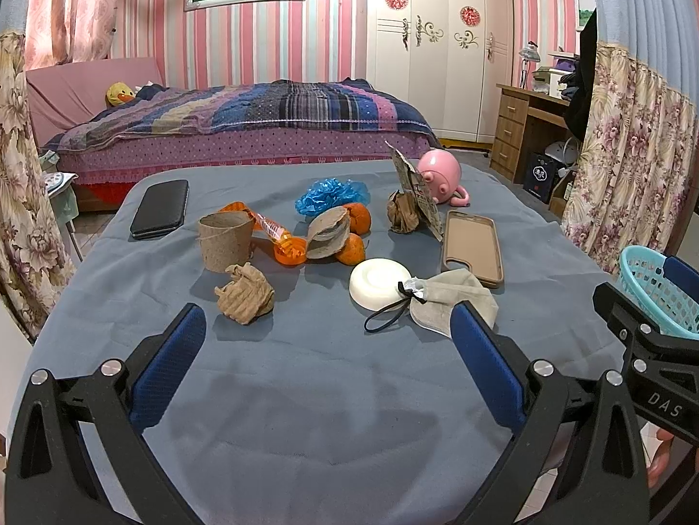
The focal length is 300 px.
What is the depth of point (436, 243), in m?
0.36
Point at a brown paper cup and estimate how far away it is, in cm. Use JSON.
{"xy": [225, 232], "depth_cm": 28.5}
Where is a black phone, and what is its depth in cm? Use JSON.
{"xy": [161, 210], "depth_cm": 39.3}
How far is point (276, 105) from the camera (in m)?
1.28
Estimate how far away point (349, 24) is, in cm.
265.9
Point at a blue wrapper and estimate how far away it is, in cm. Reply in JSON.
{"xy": [324, 195], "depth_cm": 39.4}
